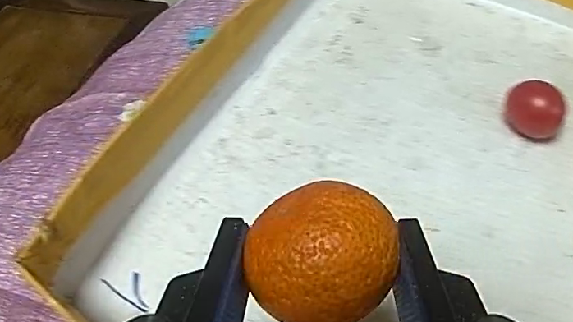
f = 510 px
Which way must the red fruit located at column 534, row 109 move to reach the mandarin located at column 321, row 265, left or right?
left
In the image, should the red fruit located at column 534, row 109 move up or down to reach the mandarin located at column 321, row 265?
down
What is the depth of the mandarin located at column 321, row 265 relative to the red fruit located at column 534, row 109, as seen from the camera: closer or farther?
closer
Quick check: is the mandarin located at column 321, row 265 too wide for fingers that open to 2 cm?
yes
